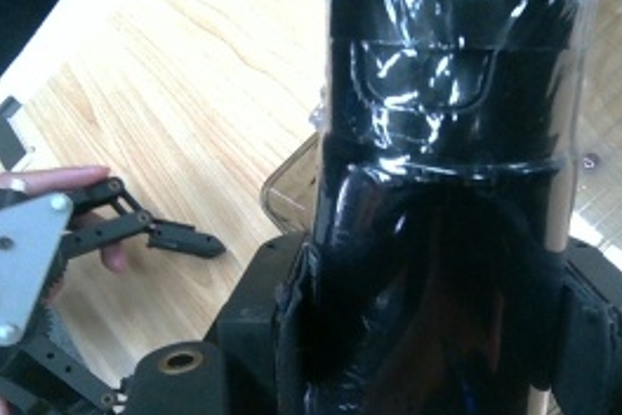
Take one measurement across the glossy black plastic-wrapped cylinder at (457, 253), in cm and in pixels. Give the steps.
Real span ≈ 3.9 cm
Edges: (312, 241), (561, 262)
Apparent span = √((561 - 312)² + (262 - 241)²) = 250 px
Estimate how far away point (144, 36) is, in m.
0.364
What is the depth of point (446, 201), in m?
0.069
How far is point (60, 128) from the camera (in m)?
0.371
